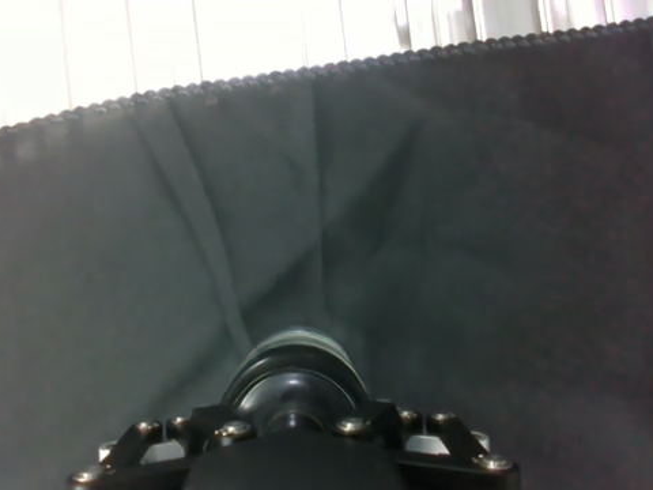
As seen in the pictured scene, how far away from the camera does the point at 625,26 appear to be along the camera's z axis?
37.1cm

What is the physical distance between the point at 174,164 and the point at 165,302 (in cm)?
8.1

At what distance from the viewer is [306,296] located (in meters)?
0.355

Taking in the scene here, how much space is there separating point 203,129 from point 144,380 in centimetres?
14.8

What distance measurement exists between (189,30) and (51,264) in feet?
0.522

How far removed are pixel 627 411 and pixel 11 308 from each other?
0.357 metres

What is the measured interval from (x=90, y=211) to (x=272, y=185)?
4.19 inches

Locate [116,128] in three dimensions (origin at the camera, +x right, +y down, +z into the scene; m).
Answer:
(-0.122, -0.068, 0.354)

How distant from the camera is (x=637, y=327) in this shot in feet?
1.190

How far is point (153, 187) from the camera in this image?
1.160 feet

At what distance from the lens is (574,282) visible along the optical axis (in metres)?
0.362

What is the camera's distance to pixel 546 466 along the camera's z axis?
1.167ft

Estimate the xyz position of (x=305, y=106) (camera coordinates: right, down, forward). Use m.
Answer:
(-0.012, -0.081, 0.360)

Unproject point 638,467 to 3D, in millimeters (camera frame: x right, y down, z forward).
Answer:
(177, 126, 359)

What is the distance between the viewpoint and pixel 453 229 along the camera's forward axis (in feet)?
1.184

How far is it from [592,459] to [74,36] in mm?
388

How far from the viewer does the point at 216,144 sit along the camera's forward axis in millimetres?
356

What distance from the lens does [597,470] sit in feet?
1.172
